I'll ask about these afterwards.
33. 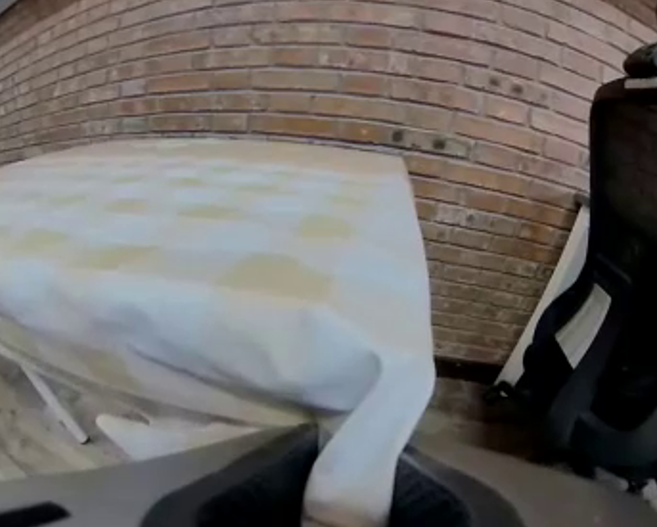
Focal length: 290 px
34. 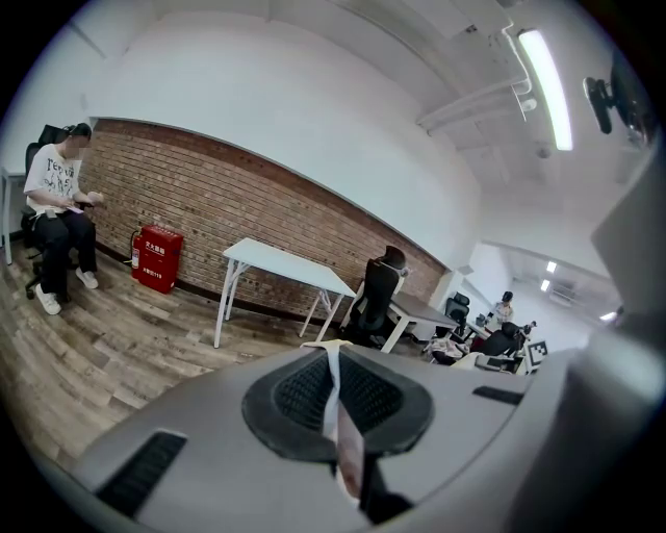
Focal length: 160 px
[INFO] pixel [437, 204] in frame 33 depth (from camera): 767 millimeters
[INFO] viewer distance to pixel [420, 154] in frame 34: 1502 millimeters
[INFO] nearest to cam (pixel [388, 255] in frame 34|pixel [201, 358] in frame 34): pixel [201, 358] in frame 34
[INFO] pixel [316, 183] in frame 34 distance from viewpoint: 1322 millimeters
